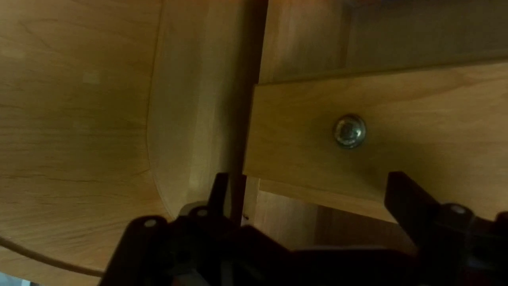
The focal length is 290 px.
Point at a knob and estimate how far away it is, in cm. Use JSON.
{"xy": [349, 131], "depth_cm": 17.5}
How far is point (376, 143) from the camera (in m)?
0.179
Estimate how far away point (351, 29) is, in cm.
36.2
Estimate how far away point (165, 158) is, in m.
0.316
